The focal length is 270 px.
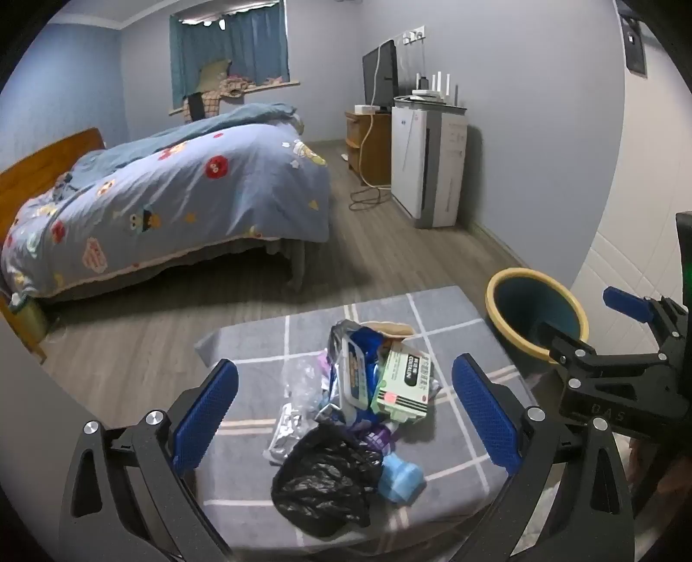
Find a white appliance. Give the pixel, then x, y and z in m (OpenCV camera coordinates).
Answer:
(428, 164), at (0.355, -0.523, 1.029)

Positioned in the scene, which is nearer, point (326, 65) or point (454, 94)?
point (454, 94)

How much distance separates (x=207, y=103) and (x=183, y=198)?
8.837ft

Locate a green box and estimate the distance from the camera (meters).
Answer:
(407, 385), 0.343 meters

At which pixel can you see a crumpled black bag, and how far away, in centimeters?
(329, 480), 23.2 centimeters

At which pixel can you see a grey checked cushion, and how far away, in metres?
(459, 337), 0.447 metres

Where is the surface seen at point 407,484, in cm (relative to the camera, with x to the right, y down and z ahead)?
(7.2, 23.7, 24.6)

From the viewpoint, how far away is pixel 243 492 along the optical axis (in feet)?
0.840

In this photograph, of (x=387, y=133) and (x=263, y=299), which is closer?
(x=263, y=299)

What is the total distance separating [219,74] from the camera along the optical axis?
7.635ft

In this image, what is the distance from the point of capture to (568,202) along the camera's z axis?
588 mm

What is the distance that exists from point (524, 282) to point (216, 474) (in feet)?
2.357

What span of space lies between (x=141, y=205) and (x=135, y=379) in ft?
1.900

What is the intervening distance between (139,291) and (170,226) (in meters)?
0.468

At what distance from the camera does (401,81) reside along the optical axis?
125.0 cm

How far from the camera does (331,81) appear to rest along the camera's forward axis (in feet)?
8.130

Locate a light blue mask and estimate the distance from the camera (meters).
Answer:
[400, 478], 0.251 meters

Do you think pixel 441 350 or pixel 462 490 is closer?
pixel 462 490

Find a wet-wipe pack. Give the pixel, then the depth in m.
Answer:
[357, 376], 0.328 m

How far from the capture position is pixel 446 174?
3.495 feet

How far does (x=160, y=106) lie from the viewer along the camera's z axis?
2.140m

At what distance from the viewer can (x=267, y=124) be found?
78.8cm

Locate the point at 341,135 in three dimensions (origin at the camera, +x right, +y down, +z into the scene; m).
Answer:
(-0.069, -1.889, 2.967)
